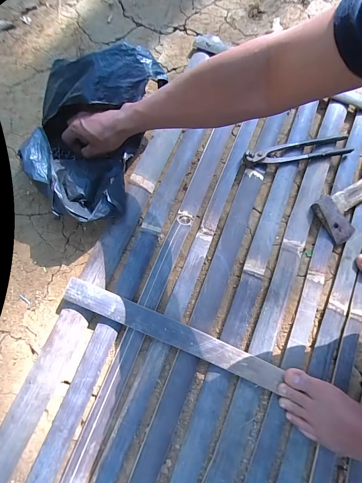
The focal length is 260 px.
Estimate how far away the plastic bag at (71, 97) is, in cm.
44.0
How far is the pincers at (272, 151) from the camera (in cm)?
51.0
